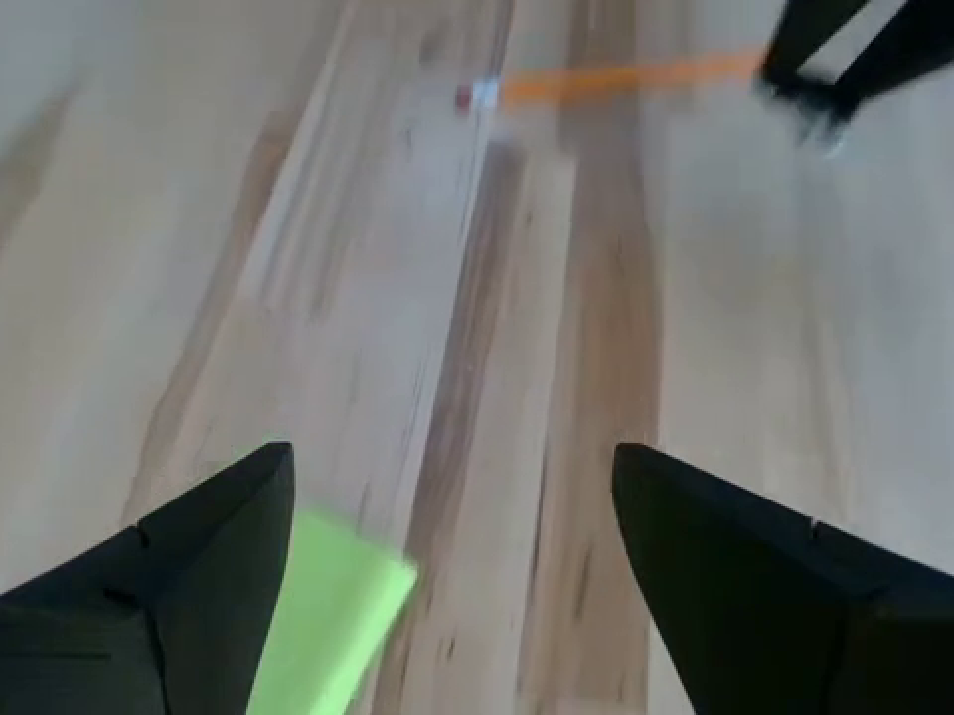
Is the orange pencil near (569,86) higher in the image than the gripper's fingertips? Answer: Yes.
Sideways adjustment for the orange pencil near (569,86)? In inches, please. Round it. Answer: Roughly 3 in to the right for the orange pencil near (569,86).
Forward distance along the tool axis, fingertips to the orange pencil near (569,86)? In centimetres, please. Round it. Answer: That'd be 27 cm.
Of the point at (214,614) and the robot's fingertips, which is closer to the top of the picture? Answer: The robot's fingertips are nearer the top of the picture than the point at (214,614).
